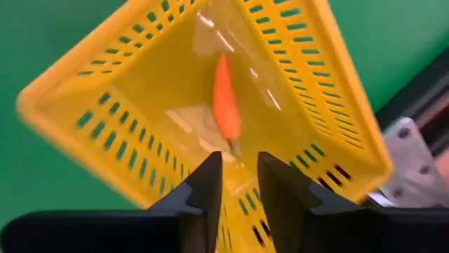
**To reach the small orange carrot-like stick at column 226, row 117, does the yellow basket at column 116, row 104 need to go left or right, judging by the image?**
right

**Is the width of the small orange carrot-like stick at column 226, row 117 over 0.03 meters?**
no

